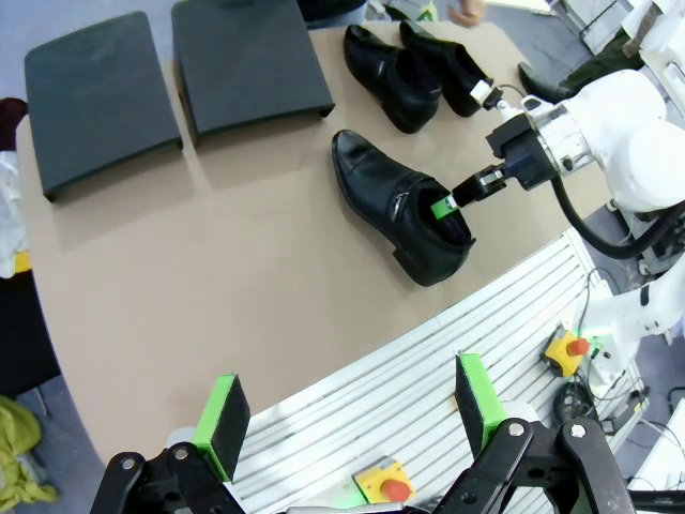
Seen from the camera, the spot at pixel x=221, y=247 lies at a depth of 51.7 cm.
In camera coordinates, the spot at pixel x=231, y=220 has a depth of 53.4 cm.
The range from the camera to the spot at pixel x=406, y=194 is 49.7 cm.
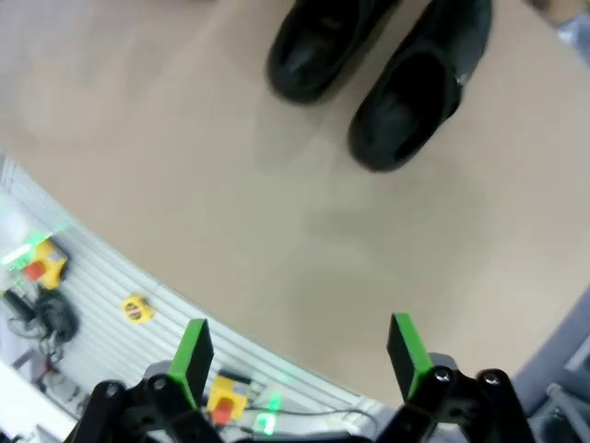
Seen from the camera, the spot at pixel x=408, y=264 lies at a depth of 40.5 cm.
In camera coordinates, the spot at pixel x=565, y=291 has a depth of 38.9 cm.
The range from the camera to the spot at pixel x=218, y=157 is 39.3 cm.
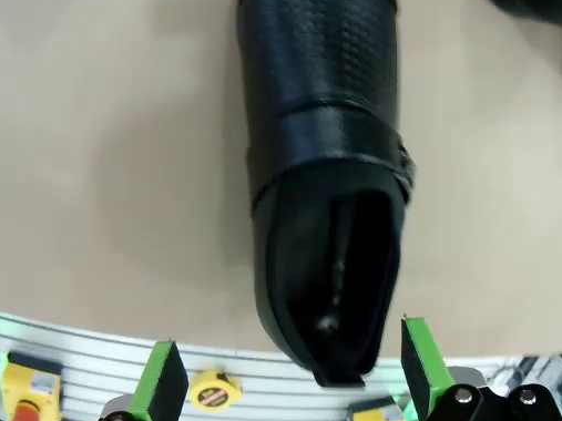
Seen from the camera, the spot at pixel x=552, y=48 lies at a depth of 24.6 cm.
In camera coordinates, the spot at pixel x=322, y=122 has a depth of 15.5 cm.
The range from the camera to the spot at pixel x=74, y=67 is 19.5 cm.
